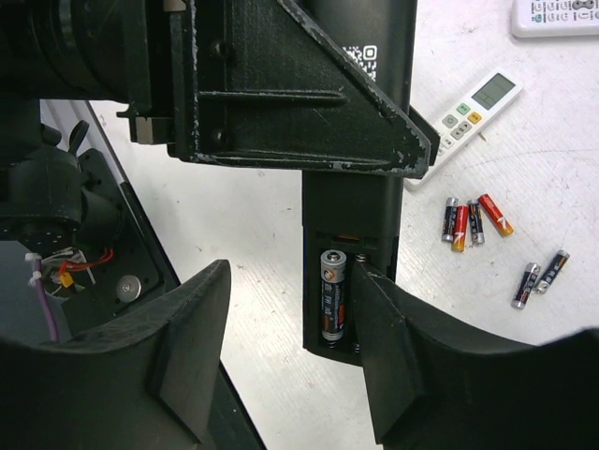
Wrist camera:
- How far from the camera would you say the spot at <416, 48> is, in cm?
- approx. 40.5 cm
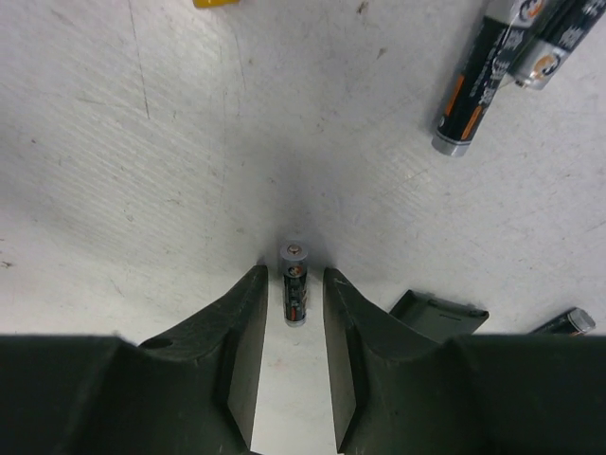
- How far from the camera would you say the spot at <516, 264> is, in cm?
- approx. 14.2 cm
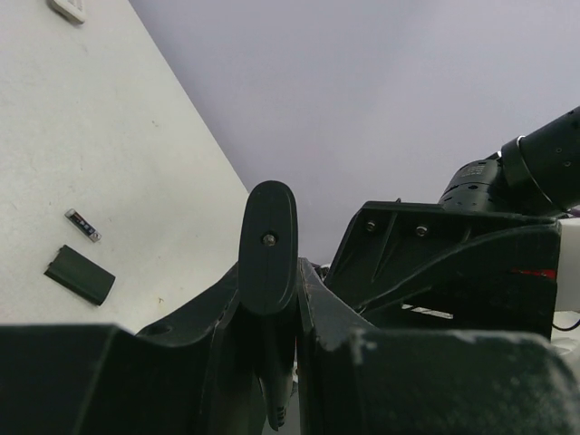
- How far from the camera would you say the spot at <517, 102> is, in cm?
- approx. 70.3 cm
